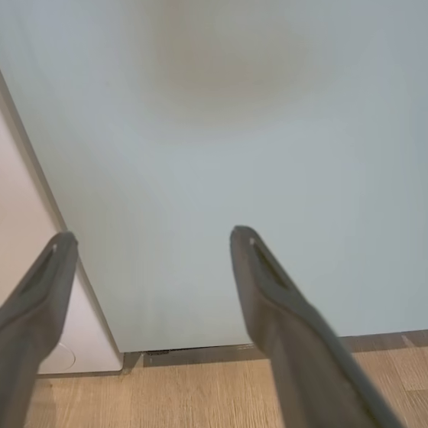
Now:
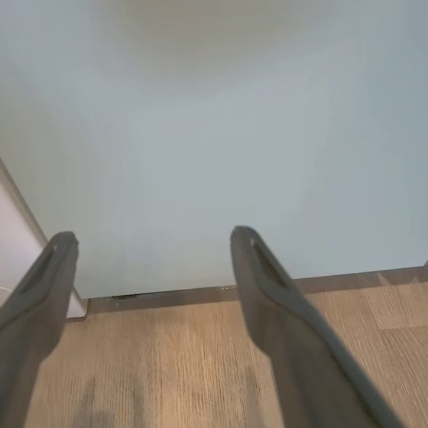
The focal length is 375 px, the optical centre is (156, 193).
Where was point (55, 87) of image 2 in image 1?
[116, 173]
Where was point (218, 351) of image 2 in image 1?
[248, 408]
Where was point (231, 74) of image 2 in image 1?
[255, 163]
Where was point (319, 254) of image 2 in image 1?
[342, 314]
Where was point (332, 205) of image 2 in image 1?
[349, 269]
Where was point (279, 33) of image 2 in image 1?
[293, 133]
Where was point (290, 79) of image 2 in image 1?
[303, 166]
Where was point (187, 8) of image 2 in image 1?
[221, 117]
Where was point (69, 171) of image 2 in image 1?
[120, 237]
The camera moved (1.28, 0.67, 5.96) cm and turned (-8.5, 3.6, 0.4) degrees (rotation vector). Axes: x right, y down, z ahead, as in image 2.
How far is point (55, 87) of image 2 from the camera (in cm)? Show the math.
In image 1: (116, 173)
Lens distortion: small
With the camera's turn undone = (116, 173) rotated by (8.5, -3.6, -0.4) degrees = (91, 116)
Shift in x = 91 − 55 = 36 px
Pixels from centre = 91 − 156 = -65 px
Depth = (focal length × move right − pixels from centre × move ahead) / shift = (375 × 1.28 − (-65) × 5.96) / 36 = (480 − (-387.4)) / 36 = 867.4 / 36 = 24.1 cm
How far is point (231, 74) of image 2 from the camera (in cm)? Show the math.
In image 1: (255, 163)
Lens distortion: small
With the camera's turn undone = (255, 163) rotated by (8.5, -3.6, -0.4) degrees = (232, 106)
Shift in y = 106 − 74 = 32 px
Pixels from centre = 106 − 193 = -87 px
Depth = (focal length × move down − pixels from centre × move ahead) / shift = (375 × 0.67 − (-87) × 5.96) / 32 = (251.25 − (-518.52)) / 32 = 769.77 / 32 = 24.1 cm
